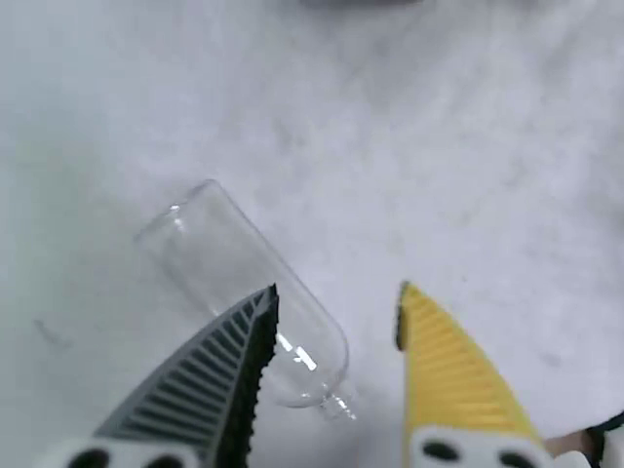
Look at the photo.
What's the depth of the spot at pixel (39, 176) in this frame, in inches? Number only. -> 8.2
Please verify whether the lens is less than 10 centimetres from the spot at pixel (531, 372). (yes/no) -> No
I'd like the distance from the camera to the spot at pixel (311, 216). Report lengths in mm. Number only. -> 188
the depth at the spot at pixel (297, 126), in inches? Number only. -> 7.1
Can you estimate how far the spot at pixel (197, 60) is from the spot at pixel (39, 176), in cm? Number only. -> 9.7
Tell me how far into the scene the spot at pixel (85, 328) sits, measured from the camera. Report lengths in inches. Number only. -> 8.8
